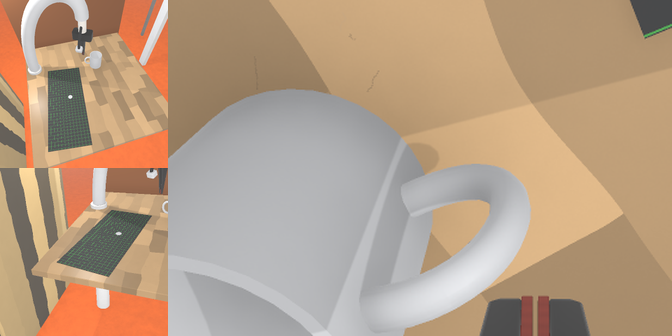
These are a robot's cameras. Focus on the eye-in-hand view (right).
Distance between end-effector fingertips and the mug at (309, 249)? around 6.5 cm
